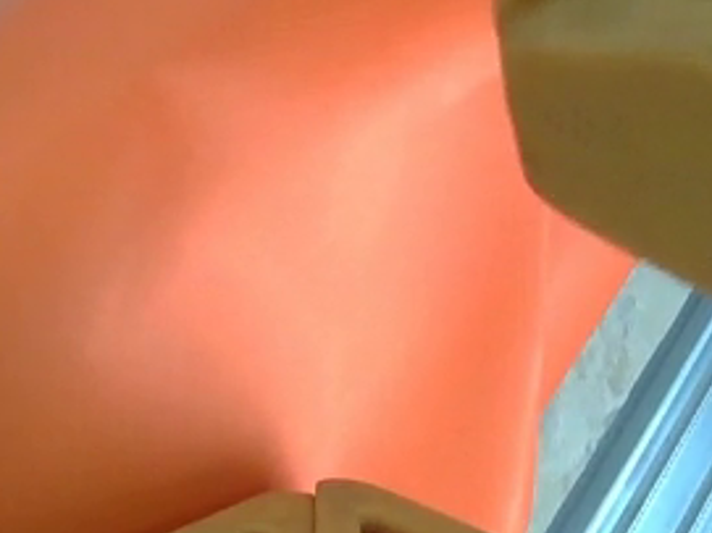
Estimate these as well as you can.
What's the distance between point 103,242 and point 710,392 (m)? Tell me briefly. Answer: Point 103,242 and point 710,392 are 0.35 m apart.
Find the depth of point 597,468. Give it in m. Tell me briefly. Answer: The camera's distance to point 597,468 comes out to 0.36 m.
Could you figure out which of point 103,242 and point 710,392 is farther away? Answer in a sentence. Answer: Checking point 103,242 against point 710,392, the farther from the camera turns out to be point 710,392.
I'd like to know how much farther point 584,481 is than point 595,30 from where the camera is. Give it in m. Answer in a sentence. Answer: Compared with point 595,30, point 584,481 is farther from the lens by 0.30 m.
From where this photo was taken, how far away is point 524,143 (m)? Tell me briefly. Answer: Point 524,143 is at a depth of 0.06 m.
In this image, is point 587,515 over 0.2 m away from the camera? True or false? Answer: true
